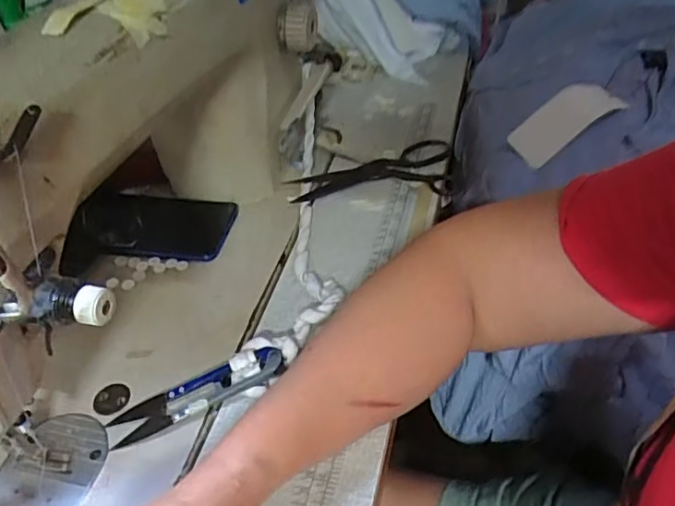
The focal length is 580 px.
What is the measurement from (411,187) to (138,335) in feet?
0.930

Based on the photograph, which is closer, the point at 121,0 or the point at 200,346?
the point at 121,0

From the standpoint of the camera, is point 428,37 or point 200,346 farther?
point 428,37

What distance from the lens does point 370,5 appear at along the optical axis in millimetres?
848

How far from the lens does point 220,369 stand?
39.5 centimetres

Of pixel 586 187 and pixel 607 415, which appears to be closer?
pixel 586 187

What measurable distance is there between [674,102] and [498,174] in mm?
182

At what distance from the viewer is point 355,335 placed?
35.1 centimetres

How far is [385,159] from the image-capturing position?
599mm

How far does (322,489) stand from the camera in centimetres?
34.5

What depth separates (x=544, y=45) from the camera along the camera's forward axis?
2.527 ft

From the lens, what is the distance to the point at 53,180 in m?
0.281

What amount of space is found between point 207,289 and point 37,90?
0.225m

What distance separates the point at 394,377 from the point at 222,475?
11.4cm

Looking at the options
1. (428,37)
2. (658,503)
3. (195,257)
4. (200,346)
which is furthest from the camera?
(428,37)

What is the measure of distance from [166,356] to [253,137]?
0.223m

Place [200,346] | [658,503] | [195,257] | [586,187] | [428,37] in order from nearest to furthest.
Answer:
1. [658,503]
2. [586,187]
3. [200,346]
4. [195,257]
5. [428,37]

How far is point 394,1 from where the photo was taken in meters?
0.883

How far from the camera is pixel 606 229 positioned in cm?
31.7

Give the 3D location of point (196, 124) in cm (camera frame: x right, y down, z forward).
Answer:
(-11.3, -10.3, 46.7)

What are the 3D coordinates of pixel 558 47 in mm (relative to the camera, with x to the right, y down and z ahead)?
(280, -261, 739)

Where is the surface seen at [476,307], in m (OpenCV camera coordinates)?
(0.089, 0.035, 0.372)

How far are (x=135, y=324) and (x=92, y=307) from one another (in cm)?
17.0
